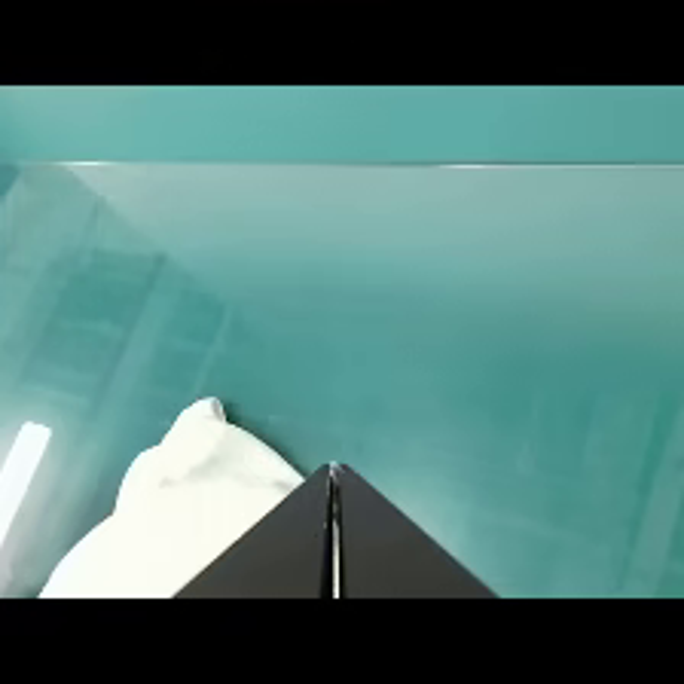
(1) Tell me the distance from the viewpoint to the surface at (337,151).
Solution: 66.4 centimeters.
(2) What is the distance between the camera and the surface at (364,227)?
Solution: 63.3 centimeters.
(3) Is the gap between the camera and the surface at (129,206) smaller than 40 centimeters?
Solution: No.
(4) Quick check: how far is the surface at (337,151) from the surface at (273,334)?
Solution: 18.9 centimeters.
(5) Give an estimate of the distance between the surface at (129,206) and the surface at (364,227).
Solution: 29.3 centimeters.
(6) Give me the range from the camera to the surface at (273,334).
Solution: 63.1 centimeters.
(7) How far does the camera sit from the surface at (93,297)?
Solution: 74.9 centimeters.
